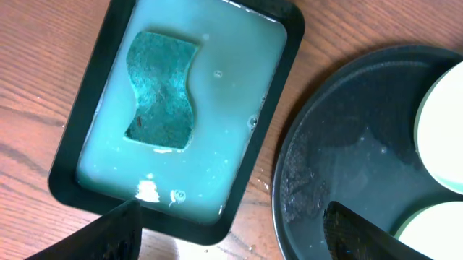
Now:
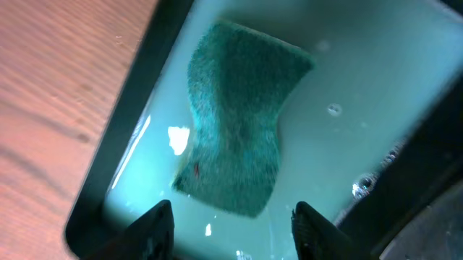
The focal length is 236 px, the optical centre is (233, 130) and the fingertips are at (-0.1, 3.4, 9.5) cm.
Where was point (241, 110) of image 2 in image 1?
[159, 76]
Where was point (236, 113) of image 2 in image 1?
[156, 79]
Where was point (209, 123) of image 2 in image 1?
[143, 91]
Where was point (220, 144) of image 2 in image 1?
[151, 101]
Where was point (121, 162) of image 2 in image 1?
[88, 134]
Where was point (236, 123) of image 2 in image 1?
[158, 84]
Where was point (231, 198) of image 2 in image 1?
[163, 135]
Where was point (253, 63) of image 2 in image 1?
[161, 50]
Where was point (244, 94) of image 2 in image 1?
[159, 68]
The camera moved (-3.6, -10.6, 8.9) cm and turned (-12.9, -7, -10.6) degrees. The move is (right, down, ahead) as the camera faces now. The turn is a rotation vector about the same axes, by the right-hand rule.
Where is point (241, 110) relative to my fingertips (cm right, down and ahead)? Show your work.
Match in image 1: (159, 76)
Lens distortion: small
With the camera's turn undone = (159, 76) rotated by (12.9, 7, 10.6) degrees = (201, 8)
Parallax in y = 8 - 110 = -102 px
Pixels from centre = 8 - 130 = -122 px
Depth = (focal length * move down - pixels from centre * move ahead) / parallax = (236 * (-10.6) - (-122) * 8.9) / (-102) = (-2501.6 - (-1085.8)) / (-102) = -1415.8 / (-102) = 13.9 cm
Right of the camera = (x - centre x) * depth / focal length = (241 - 233) * 13.9 / 236 = 0.5 cm
Down from the camera = (y - centre y) * depth / focal length = (110 - 130) * 13.9 / 236 = -1.2 cm
Offset = (right, down, depth) - fingertips = (0.5, -1.2, 13.9) - (-0.1, 3.4, 9.5) = (0.6, -4.6, 4.4) cm
Between the fingers? no
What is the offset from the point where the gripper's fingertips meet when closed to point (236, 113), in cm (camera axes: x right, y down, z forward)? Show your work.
Match in image 1: (156, 79)
Lens distortion: small
With the camera's turn undone = (156, 79) rotated by (12.9, 7, 10.6) degrees = (198, 10)
Parallax in y = 10 - 113 = -103 px
Pixels from centre = 10 - 130 = -120 px
Depth = (focal length * move down - pixels from centre * move ahead) / parallax = (236 * (-10.6) - (-120) * 8.9) / (-103) = (-2501.6 - (-1068)) / (-103) = -1433.6 / (-103) = 13.9 cm
Right of the camera = (x - centre x) * depth / focal length = (236 - 233) * 13.9 / 236 = 0.2 cm
Down from the camera = (y - centre y) * depth / focal length = (113 - 130) * 13.9 / 236 = -1.0 cm
Offset = (right, down, depth) - fingertips = (0.2, -1.0, 13.9) - (-0.1, 3.4, 9.5) = (0.3, -4.4, 4.4) cm
Between the fingers? no
